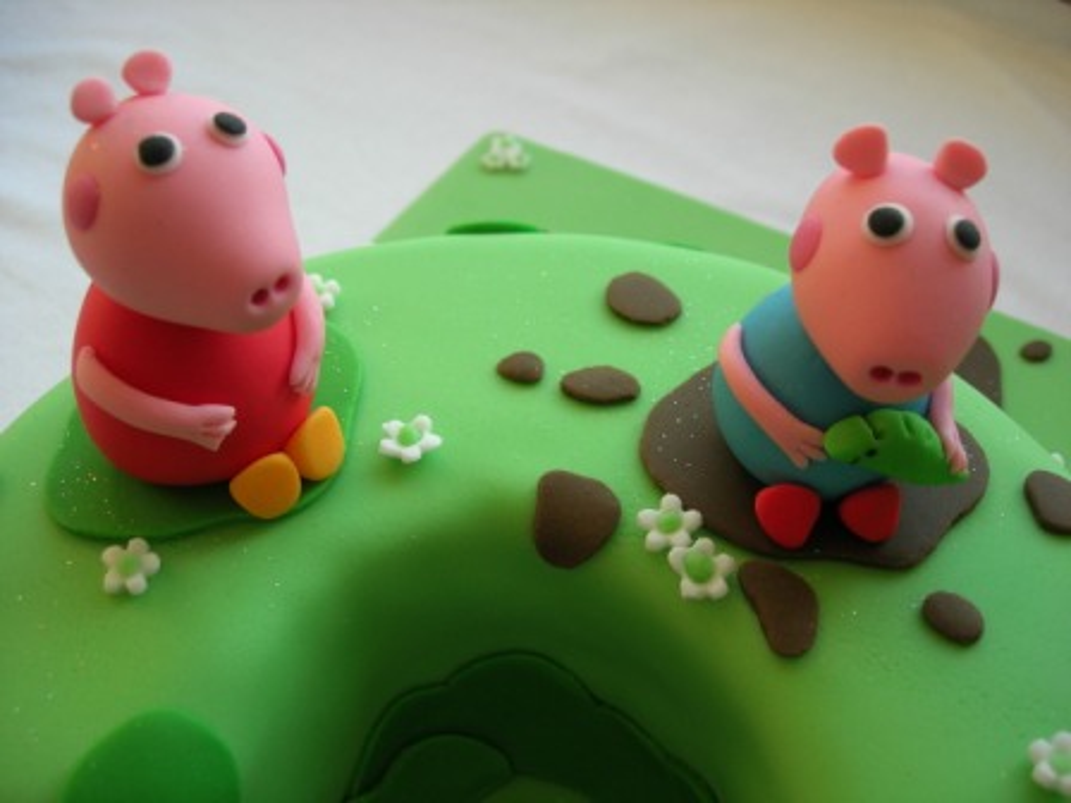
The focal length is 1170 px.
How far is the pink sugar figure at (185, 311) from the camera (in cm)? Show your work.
Opposite edges: (165, 55), (239, 506)
Actual size ≈ 7.7 cm
Size in the image = sqrt((239 - 165)^2 + (506 - 55)^2) = 457 px
Depth = focal length * actual size / size in the image = 1170 * 7.7 / 457 = 19.7 cm
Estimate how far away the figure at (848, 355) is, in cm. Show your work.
Opposite edges: (869, 125), (797, 549)
Actual size ≈ 7.4 cm
Size in the image = sqrt((869 - 797)^2 + (549 - 125)^2) = 430 px
Depth = focal length * actual size / size in the image = 1170 * 7.4 / 430 = 20.1 cm
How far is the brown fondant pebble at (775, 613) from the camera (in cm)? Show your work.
Opposite edges: (750, 559), (798, 657)
Actual size ≈ 2.0 cm
Size in the image = sqrt((798 - 750)^2 + (657 - 559)^2) = 109 px
Depth = focal length * actual size / size in the image = 1170 * 2.0 / 109 = 21.5 cm
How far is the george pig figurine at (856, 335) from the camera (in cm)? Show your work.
Opposite edges: (872, 124), (799, 548)
Actual size ≈ 7.4 cm
Size in the image = sqrt((872 - 799)^2 + (548 - 124)^2) = 430 px
Depth = focal length * actual size / size in the image = 1170 * 7.4 / 430 = 20.1 cm
